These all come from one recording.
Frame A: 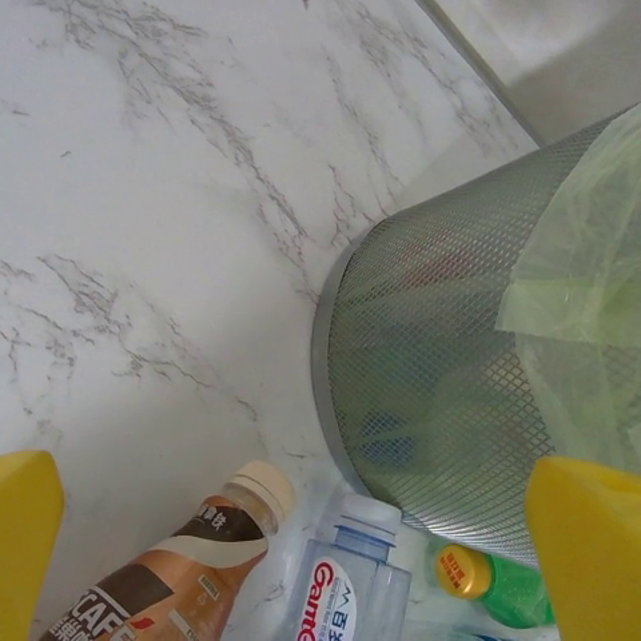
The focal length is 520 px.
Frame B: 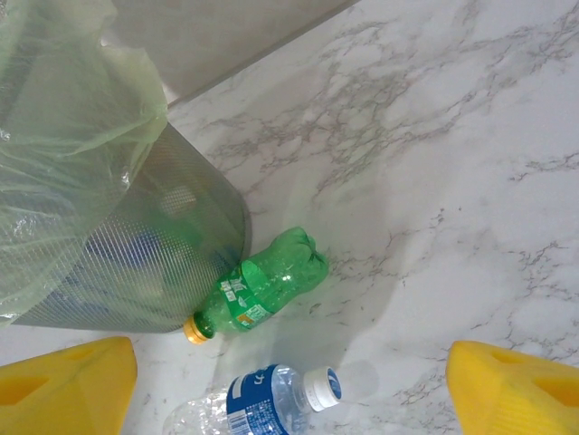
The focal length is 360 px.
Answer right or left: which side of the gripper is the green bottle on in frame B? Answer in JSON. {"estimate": "left"}
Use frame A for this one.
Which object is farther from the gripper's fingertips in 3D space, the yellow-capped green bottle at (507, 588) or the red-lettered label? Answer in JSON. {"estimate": "yellow-capped green bottle"}
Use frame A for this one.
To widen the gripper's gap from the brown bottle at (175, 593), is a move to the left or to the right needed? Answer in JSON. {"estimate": "right"}
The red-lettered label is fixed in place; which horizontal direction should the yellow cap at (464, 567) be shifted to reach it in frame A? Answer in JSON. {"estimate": "left"}
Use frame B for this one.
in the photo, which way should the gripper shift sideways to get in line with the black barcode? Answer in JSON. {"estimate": "left"}
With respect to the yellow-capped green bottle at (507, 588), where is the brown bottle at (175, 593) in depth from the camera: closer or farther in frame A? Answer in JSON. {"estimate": "closer"}
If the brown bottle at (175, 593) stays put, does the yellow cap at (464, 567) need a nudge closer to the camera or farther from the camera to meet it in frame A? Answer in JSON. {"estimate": "closer"}
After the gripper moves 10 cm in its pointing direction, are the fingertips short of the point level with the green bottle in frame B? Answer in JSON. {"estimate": true}
